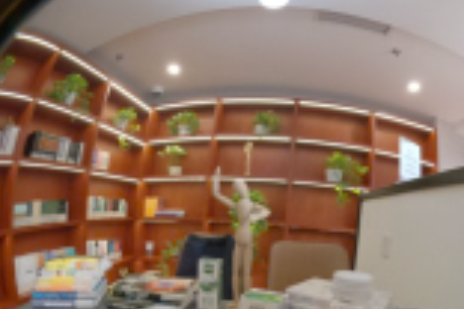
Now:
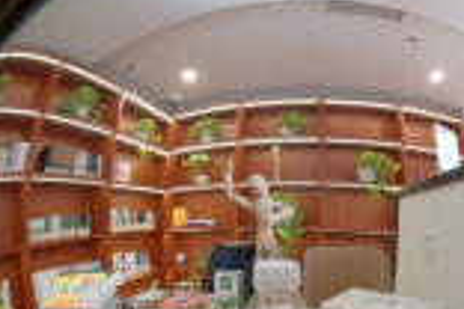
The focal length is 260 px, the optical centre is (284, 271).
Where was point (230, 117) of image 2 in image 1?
[208, 112]
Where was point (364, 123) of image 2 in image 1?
[336, 126]
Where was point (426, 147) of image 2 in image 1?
[394, 152]
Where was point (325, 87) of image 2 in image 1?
[303, 89]
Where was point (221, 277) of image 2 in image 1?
[204, 264]
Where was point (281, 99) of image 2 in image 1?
[258, 98]
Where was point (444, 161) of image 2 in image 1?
[405, 171]
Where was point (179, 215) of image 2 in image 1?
[152, 205]
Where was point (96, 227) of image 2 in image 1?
[74, 214]
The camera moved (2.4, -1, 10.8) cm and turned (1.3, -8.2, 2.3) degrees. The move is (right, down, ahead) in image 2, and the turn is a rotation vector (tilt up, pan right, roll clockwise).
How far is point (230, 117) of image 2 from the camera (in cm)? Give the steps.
Match in image 1: (208, 112)
Lens distortion: too large to triangulate
Depth by eye ≈ 237.0 cm
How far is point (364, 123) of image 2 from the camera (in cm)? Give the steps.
Match in image 1: (336, 126)
Lens distortion: too large to triangulate
Depth by eye ≈ 222.7 cm
